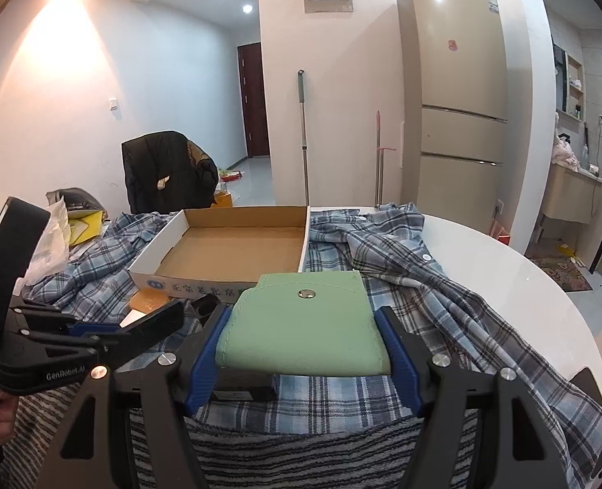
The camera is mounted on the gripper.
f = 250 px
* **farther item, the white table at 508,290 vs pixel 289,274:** the white table at 508,290
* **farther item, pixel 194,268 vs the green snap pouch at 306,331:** pixel 194,268
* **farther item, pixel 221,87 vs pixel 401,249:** pixel 221,87
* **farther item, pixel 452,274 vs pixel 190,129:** pixel 190,129
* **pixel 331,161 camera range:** 169.7 cm
